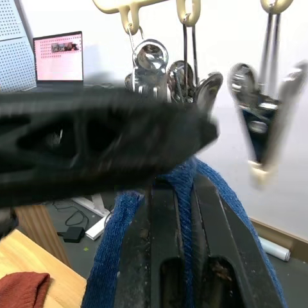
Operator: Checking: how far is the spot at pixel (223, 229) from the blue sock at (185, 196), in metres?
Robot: roughly 0.018 metres
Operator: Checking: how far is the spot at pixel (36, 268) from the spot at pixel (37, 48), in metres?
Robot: roughly 1.237 metres
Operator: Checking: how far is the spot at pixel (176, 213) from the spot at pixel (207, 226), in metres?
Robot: roughly 0.009 metres
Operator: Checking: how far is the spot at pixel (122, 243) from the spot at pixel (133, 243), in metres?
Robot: roughly 0.003 metres
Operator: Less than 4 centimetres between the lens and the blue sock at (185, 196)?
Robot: no
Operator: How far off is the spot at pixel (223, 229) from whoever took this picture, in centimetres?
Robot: Roughly 6.5 centimetres from the viewpoint.
